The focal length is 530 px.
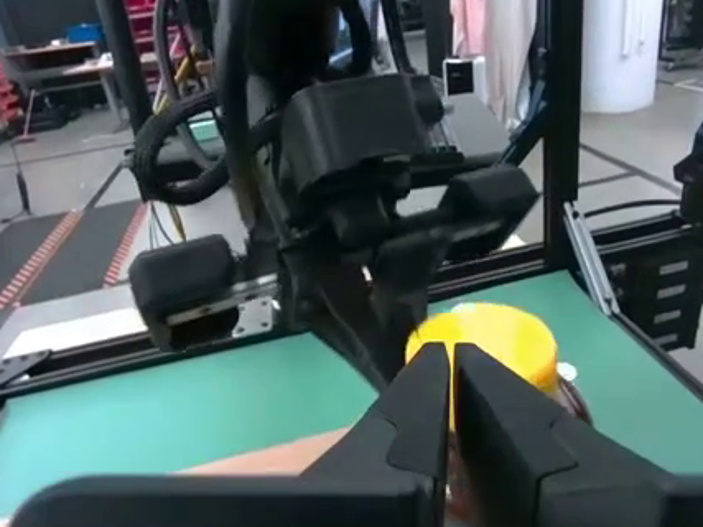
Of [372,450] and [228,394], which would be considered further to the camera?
[228,394]

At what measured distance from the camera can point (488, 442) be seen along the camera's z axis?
75 mm

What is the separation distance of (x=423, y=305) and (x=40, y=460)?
51.8 cm

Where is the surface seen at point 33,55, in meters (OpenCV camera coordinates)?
(-2.757, -1.818, 4.927)

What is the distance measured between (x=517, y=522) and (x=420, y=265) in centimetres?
17.5

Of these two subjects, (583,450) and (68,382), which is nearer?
(583,450)

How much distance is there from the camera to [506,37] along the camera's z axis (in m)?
3.553

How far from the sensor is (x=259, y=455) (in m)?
0.320

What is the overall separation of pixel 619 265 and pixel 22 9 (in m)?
5.596

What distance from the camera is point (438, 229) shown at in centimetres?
24.3

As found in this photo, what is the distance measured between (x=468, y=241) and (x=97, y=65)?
574.3 cm

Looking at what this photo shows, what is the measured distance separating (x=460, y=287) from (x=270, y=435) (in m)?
0.311

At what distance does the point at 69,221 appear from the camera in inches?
151.19

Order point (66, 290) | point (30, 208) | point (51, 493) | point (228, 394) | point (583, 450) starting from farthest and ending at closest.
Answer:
point (30, 208), point (66, 290), point (228, 394), point (583, 450), point (51, 493)

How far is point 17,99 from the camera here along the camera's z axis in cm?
497.4

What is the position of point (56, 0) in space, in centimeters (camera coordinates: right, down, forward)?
(-252.3, -226.4, 485.2)

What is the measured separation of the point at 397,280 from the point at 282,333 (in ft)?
1.580

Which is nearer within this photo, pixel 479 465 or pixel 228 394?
pixel 479 465

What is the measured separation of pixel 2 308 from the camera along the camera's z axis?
2.850 meters

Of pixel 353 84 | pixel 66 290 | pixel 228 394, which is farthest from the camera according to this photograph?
pixel 66 290

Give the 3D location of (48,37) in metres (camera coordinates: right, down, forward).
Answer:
(-2.636, -1.983, 4.934)

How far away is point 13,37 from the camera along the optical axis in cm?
485.4

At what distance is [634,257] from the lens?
0.713m
